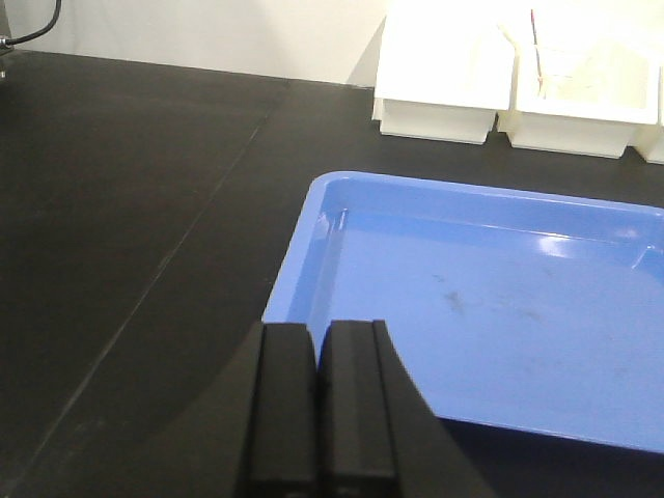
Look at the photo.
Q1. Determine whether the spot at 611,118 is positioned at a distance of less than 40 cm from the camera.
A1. No.

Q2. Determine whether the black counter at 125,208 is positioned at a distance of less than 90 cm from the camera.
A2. Yes.

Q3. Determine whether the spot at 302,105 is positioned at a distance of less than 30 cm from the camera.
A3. No.

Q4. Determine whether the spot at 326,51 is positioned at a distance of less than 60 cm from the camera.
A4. No.

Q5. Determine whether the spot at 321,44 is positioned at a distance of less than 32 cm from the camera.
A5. No.

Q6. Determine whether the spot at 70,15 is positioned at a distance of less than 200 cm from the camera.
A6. Yes.

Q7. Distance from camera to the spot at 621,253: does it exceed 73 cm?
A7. No.

